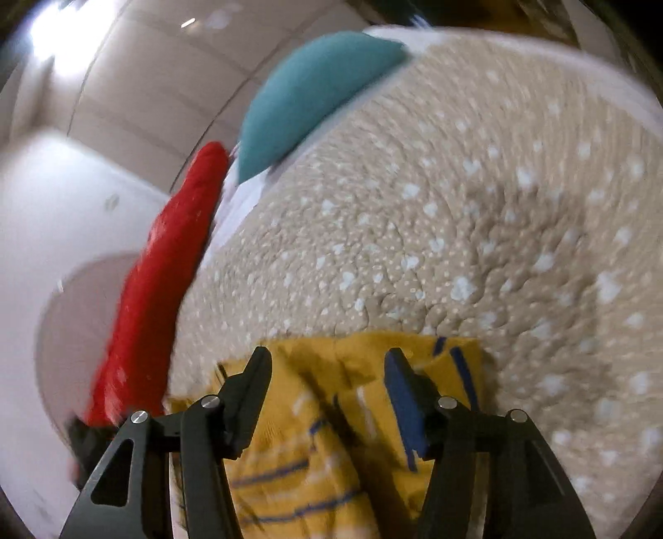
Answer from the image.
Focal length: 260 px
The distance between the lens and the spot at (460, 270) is 0.138 m.
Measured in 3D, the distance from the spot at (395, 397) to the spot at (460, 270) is 0.088 m.
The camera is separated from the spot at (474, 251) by 0.134 m.
